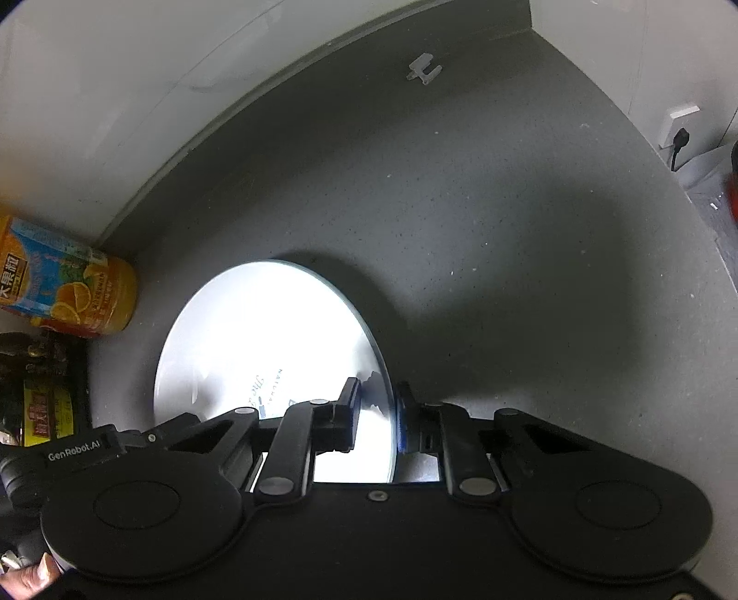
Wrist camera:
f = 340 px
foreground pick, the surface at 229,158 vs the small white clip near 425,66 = small white clip near 425,66
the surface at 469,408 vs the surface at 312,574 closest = surface at 312,574
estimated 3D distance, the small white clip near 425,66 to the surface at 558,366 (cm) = 21.0
